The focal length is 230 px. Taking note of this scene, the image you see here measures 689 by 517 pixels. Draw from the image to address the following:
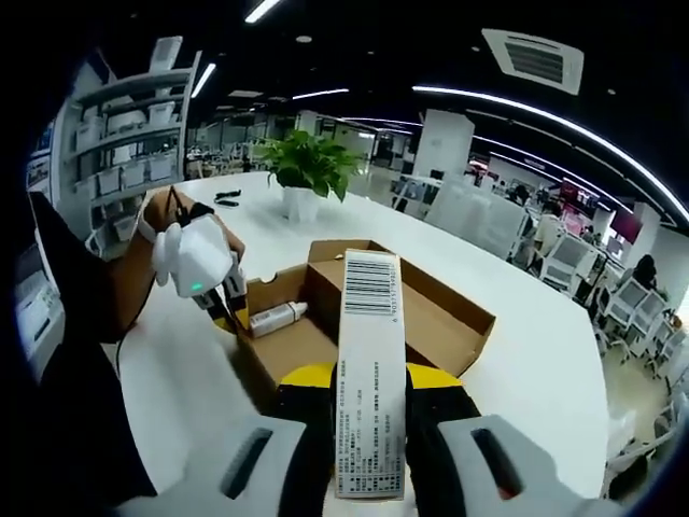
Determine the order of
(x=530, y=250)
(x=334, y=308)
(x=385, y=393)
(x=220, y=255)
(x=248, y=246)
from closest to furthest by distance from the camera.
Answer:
1. (x=385, y=393)
2. (x=220, y=255)
3. (x=334, y=308)
4. (x=248, y=246)
5. (x=530, y=250)

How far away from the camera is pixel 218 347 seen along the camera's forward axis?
29.1 cm

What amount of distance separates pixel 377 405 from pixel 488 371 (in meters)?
0.378

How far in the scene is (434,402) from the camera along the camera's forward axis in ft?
0.231

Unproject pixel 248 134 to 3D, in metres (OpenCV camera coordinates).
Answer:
(-3.032, -3.458, 4.803)

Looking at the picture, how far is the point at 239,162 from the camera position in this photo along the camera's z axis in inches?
186.33

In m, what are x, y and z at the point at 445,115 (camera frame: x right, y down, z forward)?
(2.084, -3.666, 4.496)

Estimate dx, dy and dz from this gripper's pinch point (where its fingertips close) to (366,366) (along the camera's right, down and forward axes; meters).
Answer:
(-0.009, -0.014, -0.044)

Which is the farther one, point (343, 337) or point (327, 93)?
point (327, 93)

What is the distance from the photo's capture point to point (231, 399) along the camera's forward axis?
0.743 ft

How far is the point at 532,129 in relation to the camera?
3.436 metres

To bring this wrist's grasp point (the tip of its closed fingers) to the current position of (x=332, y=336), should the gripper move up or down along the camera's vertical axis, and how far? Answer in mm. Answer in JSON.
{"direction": "down", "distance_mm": 69}

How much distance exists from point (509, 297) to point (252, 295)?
0.676 m

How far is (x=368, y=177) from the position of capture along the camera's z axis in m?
5.321

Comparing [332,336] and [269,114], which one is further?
[269,114]

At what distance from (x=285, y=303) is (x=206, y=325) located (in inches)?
6.17

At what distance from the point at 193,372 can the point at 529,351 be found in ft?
2.136

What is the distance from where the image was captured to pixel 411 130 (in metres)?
5.092

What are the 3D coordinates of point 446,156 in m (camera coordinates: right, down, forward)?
(2.098, -2.632, 4.894)

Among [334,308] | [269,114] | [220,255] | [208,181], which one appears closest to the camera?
[220,255]

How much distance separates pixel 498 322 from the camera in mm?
470

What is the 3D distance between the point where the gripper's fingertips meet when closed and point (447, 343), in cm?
20.4

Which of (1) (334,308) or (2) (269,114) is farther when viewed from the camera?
(2) (269,114)

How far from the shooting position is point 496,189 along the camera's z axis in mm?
4516

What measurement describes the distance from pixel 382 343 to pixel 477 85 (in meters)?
4.399

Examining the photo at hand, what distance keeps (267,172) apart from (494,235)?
167.0cm

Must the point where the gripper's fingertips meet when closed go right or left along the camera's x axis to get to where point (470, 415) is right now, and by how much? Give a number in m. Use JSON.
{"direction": "right", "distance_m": 0.027}
